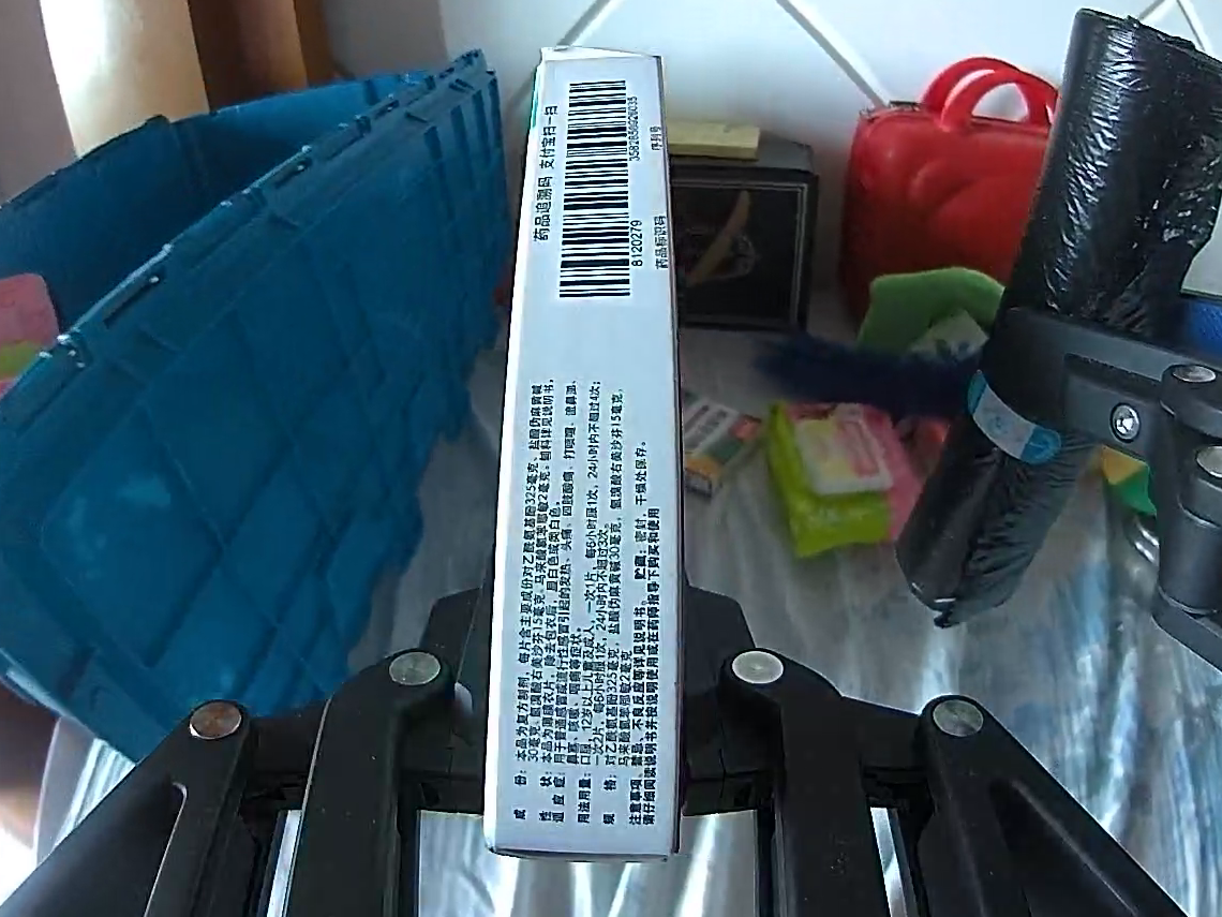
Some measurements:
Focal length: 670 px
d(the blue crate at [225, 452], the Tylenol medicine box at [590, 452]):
8 inches.
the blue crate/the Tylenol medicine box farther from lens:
The blue crate.
